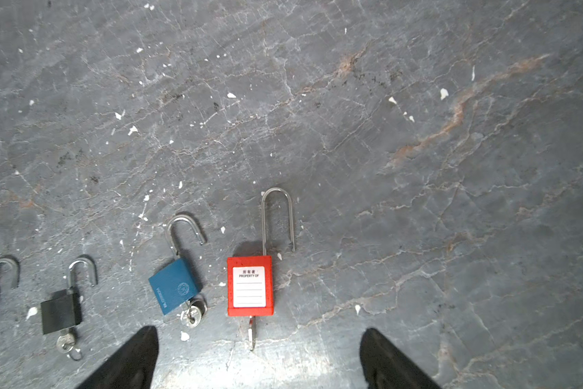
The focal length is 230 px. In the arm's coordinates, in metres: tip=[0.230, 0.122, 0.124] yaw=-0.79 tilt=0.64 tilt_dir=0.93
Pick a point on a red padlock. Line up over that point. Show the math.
Red padlock: pixel (249, 285)
Going straight down, the gripper lands at: (271, 292)
Error right in the picture ≈ -0.018 m
Error up in the picture ≈ 0.005 m
Picture right, in the arm's axes = (cos(yaw), sin(yaw)) = (cos(-0.79), sin(-0.79)) = (0.704, -0.710)
Picture up, in the arm's axes = (-sin(yaw), cos(yaw)) = (0.710, 0.704)
Move = error right × picture right + error up × picture up = -0.018 × (0.704, -0.710) + 0.005 × (0.710, 0.704) = (-0.009, 0.016) m
Goal = tip + move = (0.230, 0.122) + (-0.009, 0.016) = (0.221, 0.138) m
Distance to move = √((-0.009)² + 0.016²) = 0.018 m
Lined up already (within 0.02 m)? 0.018 < 0.02, so yes
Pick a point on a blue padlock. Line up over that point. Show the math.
Blue padlock: pixel (175, 287)
Going straight down, the gripper lands at: (271, 292)
Error right in the picture ≈ -0.086 m
Error up in the picture ≈ 0.002 m
Picture right, in the arm's axes = (cos(yaw), sin(yaw)) = (cos(-0.79), sin(-0.79)) = (0.704, -0.710)
Picture up, in the arm's axes = (-sin(yaw), cos(yaw)) = (0.710, 0.704)
Move = error right × picture right + error up × picture up = -0.086 × (0.704, -0.710) + 0.002 × (0.710, 0.704) = (-0.059, 0.062) m
Goal = tip + move = (0.230, 0.122) + (-0.059, 0.062) = (0.171, 0.184) m
Distance to move = √((-0.059)² + 0.062²) = 0.086 m
Lined up already (within 0.02 m)? 0.086 ≥ 0.02, so no
